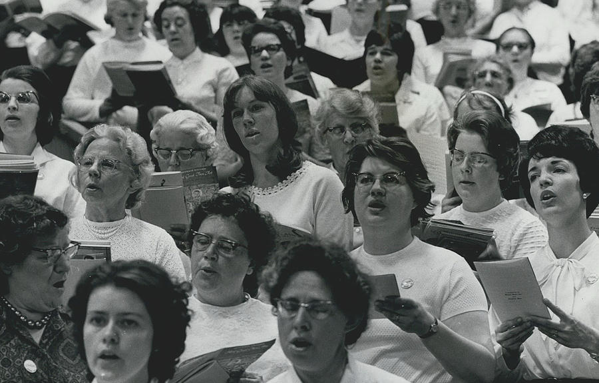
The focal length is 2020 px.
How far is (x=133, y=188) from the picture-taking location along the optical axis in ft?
23.7

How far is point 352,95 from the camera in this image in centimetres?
837

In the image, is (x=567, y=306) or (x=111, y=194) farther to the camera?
(x=111, y=194)

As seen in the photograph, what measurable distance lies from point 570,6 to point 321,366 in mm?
9674

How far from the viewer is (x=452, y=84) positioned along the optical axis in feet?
37.6

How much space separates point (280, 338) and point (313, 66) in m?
6.42

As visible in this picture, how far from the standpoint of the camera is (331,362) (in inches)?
194

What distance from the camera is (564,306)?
6.01m

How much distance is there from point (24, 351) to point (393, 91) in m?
5.30

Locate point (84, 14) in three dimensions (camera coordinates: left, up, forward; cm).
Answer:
(141, 116, 1324)

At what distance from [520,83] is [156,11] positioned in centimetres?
223

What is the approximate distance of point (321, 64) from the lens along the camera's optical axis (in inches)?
442

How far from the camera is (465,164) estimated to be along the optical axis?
286 inches

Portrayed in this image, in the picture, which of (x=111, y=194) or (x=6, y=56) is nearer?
(x=111, y=194)

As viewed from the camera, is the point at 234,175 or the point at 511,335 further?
the point at 234,175

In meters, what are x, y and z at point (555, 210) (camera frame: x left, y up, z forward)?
(-0.78, -0.06, 6.21)

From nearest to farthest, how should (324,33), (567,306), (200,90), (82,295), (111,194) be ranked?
(82,295) → (567,306) → (111,194) → (200,90) → (324,33)

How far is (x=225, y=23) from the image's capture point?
11929mm

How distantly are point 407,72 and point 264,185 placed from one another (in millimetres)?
3448

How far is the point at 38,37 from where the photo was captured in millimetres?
13207

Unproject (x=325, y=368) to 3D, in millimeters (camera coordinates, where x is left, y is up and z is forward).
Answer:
(-62, -429, 4924)

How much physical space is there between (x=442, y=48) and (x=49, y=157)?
4924 mm

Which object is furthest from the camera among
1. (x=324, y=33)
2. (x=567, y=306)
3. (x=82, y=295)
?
(x=324, y=33)
